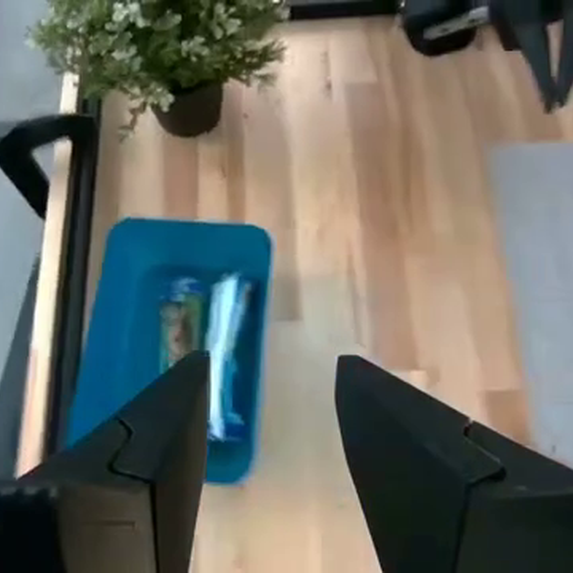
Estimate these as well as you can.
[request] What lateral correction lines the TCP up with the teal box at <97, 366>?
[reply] Something like 115 millimetres left.
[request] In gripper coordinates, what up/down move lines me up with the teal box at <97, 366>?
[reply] Shift 129 millimetres down.
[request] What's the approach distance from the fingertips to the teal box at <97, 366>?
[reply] 246 millimetres in the pointing direction.
